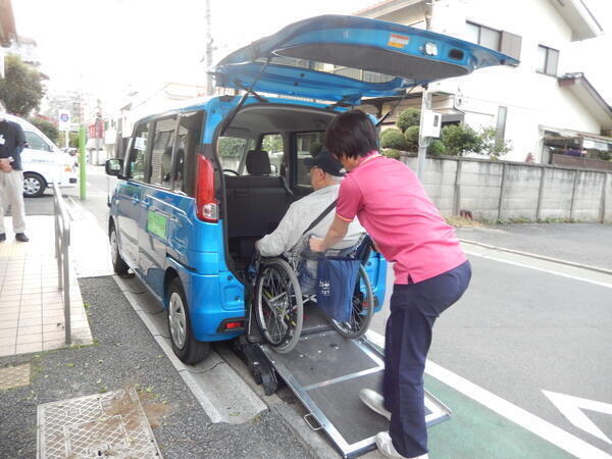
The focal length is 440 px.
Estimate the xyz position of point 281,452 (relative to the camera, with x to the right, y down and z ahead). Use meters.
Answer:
(-0.13, 1.20, 2.35)

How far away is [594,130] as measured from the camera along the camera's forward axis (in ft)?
68.1

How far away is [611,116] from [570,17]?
5.25 metres

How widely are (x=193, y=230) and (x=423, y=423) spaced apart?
1736 millimetres

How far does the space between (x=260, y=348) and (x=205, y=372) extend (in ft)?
1.55

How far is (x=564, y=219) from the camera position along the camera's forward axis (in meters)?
14.1

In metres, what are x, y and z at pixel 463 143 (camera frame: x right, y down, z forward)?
(4.46, -2.44, 12.38)

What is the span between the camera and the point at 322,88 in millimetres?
3504

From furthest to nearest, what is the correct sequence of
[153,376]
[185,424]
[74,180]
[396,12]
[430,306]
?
[396,12], [74,180], [153,376], [185,424], [430,306]

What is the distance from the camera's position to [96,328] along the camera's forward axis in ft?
12.5

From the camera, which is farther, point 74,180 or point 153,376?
point 74,180

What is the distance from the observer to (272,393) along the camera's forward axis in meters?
2.86

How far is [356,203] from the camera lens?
2.19 meters

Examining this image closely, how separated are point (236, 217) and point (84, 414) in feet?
5.99

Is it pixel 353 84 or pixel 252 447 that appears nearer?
pixel 252 447

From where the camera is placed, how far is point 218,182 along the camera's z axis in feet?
9.19

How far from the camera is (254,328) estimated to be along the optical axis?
3.14m

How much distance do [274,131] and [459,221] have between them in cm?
844

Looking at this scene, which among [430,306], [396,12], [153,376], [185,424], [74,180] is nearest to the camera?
[430,306]

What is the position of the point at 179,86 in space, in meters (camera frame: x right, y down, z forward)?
(-9.44, -10.65, 32.50)

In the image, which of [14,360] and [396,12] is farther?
[396,12]

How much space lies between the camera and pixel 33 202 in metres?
10.8

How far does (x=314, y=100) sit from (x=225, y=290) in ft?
5.86
